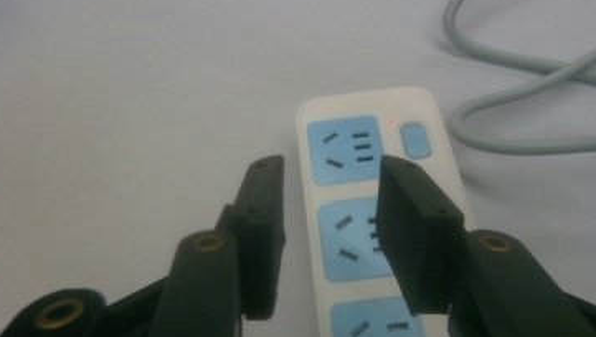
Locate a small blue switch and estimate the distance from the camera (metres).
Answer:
(416, 139), 0.168 metres

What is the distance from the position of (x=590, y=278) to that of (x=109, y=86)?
0.28m

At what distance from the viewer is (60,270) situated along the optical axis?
0.19 metres

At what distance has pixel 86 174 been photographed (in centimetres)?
20.7

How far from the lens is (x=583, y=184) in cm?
18.2

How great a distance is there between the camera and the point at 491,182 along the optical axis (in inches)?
7.32

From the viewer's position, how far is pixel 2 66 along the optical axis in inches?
9.65

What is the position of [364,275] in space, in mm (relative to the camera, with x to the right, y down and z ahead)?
(26, 43, 145)

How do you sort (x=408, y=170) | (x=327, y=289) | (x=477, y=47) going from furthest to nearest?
(x=477, y=47) > (x=327, y=289) > (x=408, y=170)

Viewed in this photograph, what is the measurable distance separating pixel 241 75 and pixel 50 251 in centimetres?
14.5

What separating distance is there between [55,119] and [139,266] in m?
0.12

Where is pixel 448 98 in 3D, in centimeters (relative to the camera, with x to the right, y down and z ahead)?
(8.8, -4.1, 20.9)

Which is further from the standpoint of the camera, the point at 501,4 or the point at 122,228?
the point at 501,4

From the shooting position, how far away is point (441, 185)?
15.8cm

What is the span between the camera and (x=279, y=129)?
0.21 meters

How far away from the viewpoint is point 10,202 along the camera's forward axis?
0.668 ft

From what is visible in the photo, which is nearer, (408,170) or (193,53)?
(408,170)
